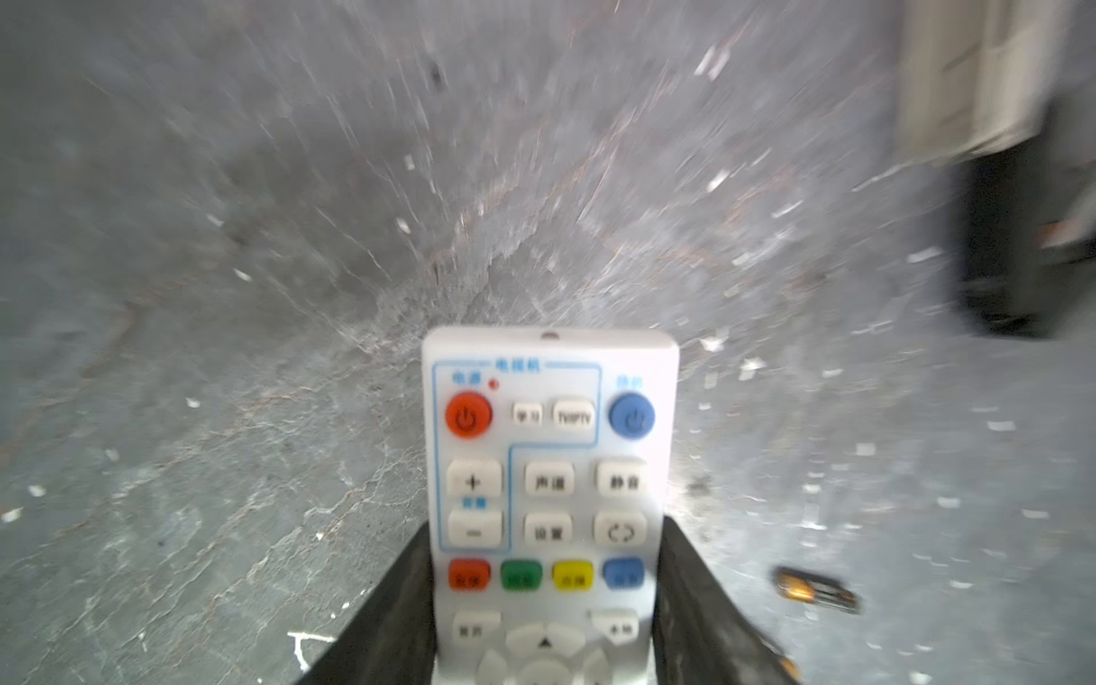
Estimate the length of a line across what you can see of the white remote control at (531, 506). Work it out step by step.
Actual span ~ 4.8 cm
Endpoints: (429, 506), (664, 506)
Span in pixels = 664 - 429 = 235 px
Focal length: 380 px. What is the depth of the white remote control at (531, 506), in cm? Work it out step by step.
Distance from the camera = focal length * actual span / span in pixels = 380 * 4.8 / 235 = 7.8 cm
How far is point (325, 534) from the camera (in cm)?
18.1
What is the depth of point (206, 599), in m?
0.18
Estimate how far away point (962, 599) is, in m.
0.22
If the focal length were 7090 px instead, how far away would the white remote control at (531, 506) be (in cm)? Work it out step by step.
Distance from the camera = focal length * actual span / span in pixels = 7090 * 4.8 / 235 = 144.8 cm
